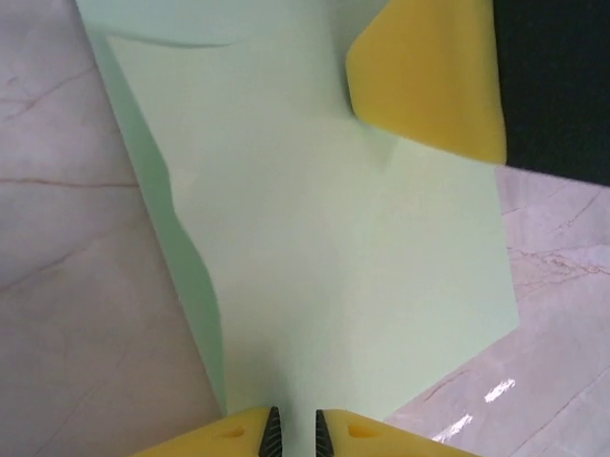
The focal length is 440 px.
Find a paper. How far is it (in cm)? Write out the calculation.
Pixel: (349, 242)
Edges: (263, 27), (398, 406)
Span in the image = sqrt((398 - 263)**2 + (406 - 27)**2) = 402 px
True span ~ 9.4 cm
Depth = focal length * true span / span in the image = 440 * 9.4 / 402 = 10.3 cm
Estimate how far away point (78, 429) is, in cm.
7.6
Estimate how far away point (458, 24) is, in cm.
6.3
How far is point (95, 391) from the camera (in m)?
0.08
